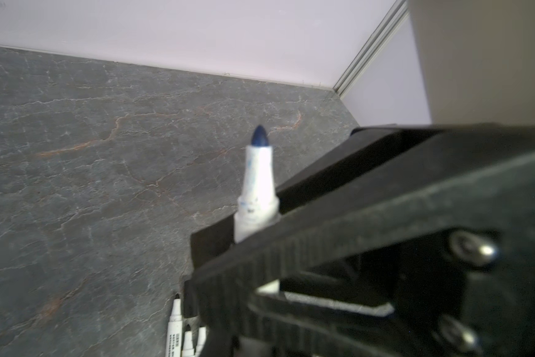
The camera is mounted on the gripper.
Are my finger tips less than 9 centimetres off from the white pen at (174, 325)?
no
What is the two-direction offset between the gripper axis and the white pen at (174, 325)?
7.3 centimetres left and 12.4 centimetres down
